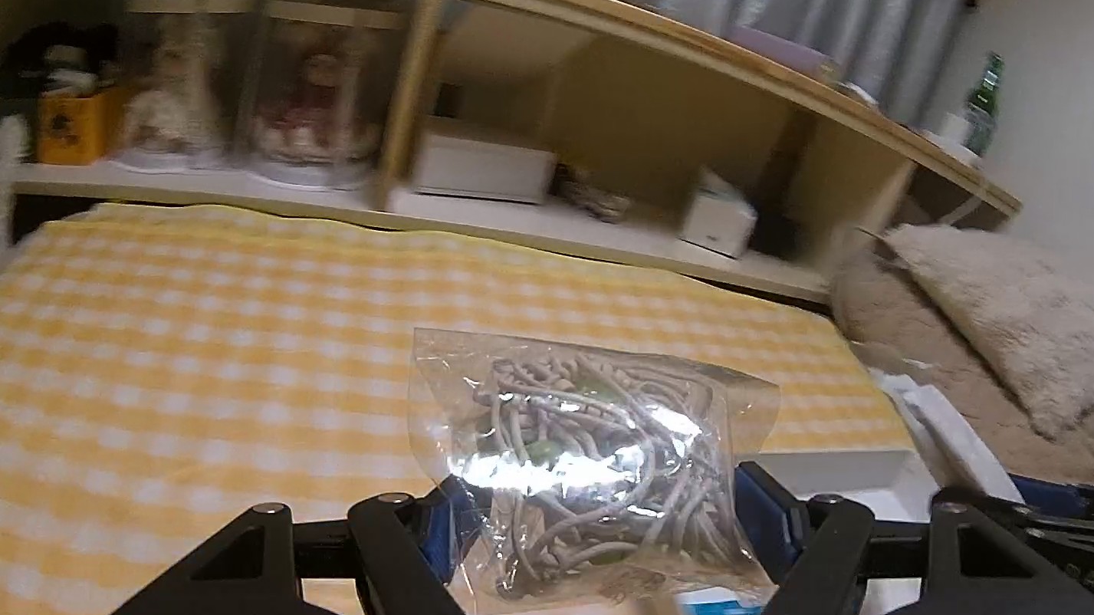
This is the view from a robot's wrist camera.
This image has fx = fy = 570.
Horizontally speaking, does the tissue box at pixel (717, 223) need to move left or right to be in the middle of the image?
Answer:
left
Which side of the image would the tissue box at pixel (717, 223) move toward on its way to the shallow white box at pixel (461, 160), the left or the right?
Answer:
left
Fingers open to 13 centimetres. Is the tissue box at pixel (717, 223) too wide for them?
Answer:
no
